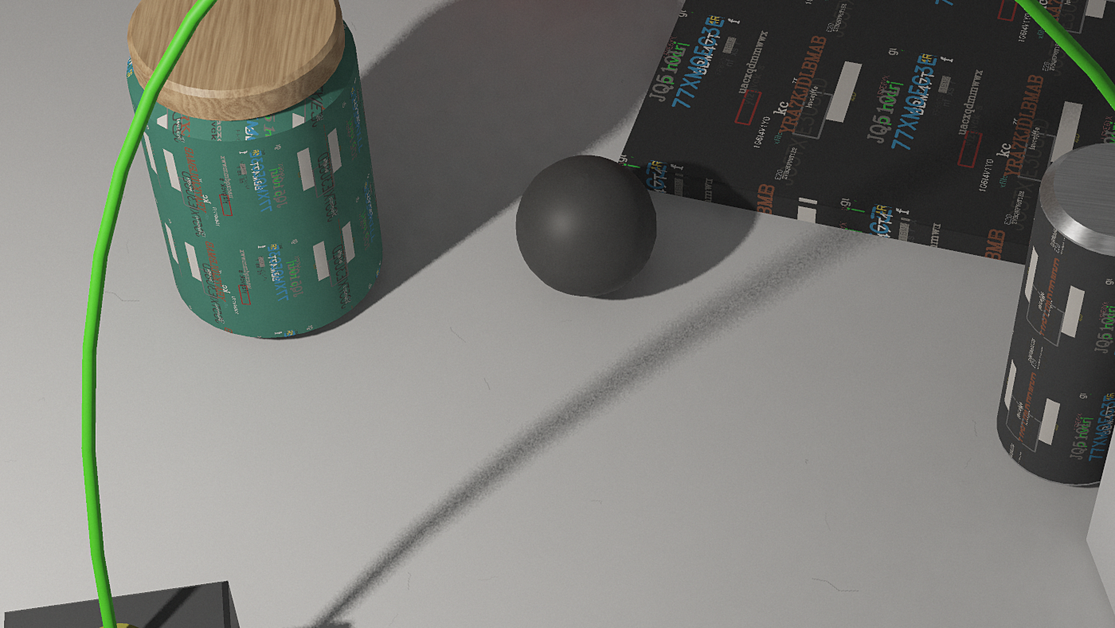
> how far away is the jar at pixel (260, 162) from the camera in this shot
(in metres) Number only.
0.808
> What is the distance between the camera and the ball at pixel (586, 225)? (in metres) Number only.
0.856
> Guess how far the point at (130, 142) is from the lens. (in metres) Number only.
0.656
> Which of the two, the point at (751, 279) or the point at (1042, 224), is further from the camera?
point at (751, 279)
